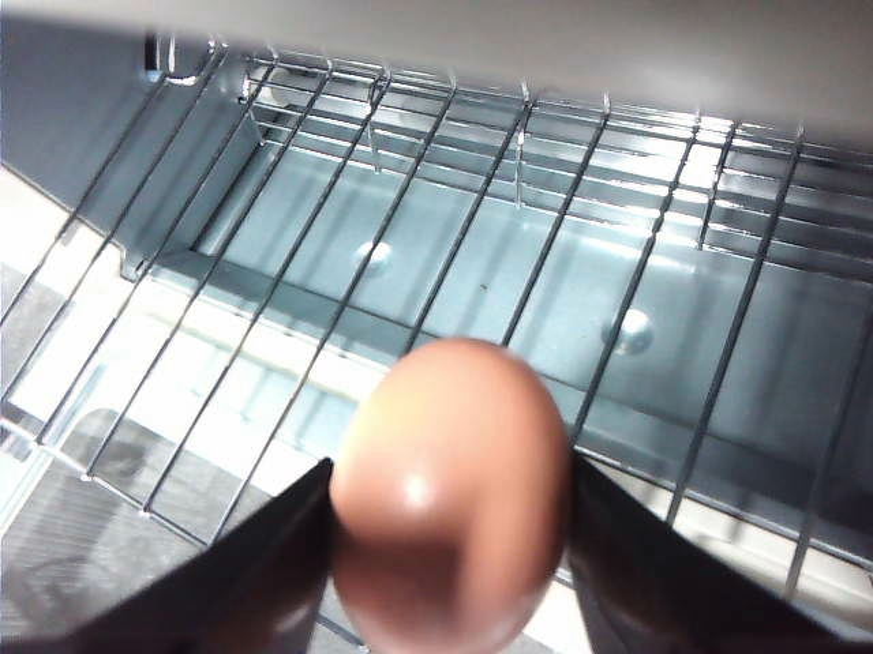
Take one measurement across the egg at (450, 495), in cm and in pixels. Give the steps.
Physical span ≈ 3.8 cm
Edge pixels: (330, 495), (568, 495)
Apparent span = 568 - 330 = 238 px
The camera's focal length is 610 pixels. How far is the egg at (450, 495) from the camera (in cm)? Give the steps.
Depth = focal length · physical span / apparent span = 610 · 3.8 / 238 = 9.7 cm
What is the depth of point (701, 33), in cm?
10.7
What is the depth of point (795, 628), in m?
0.067
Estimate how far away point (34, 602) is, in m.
0.240
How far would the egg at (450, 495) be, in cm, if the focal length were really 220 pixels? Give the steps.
Depth = focal length · physical span / apparent span = 220 · 3.8 / 238 = 3.5 cm
